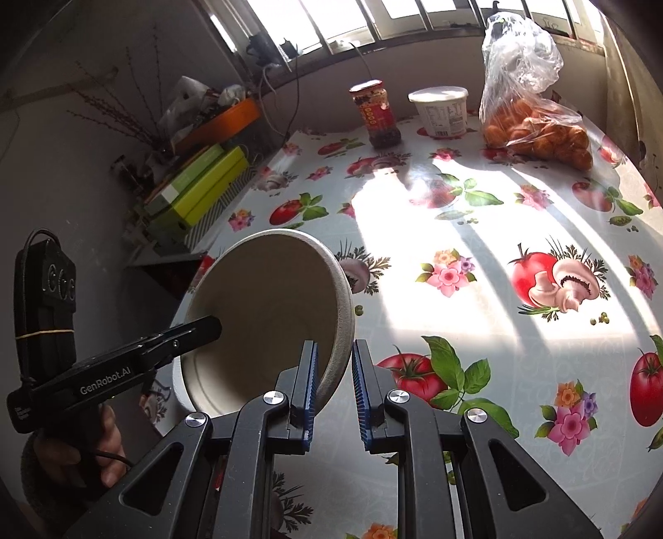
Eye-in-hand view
Q1. I need the actual distance from pixel (427, 428) to pixel (282, 417), not the on-screen one. Give it in centimetres. No need to be exact.
A1. 5

Q2. Tell me the distance from the viewpoint to pixel (308, 430). Give it in centimetres. No need to be exact.
A2. 7

Q3. What distance is pixel (333, 125) from the camera at? Give it in centimetres. No need to be exact.
A3. 65

Q4. Which one's further back, pixel (404, 223) or pixel (282, 417)?
A4. pixel (404, 223)

Q5. camera to pixel (306, 271) distance pls
Give it in centimetres. No need to be exact.
A5. 16

Q6. Depth reading at pixel (427, 428)? Give it in centimetres. No need to be exact.
A6. 6

Q7. Quick one: depth of pixel (143, 129)? Give it in centimetres. No need to be exact.
A7. 65

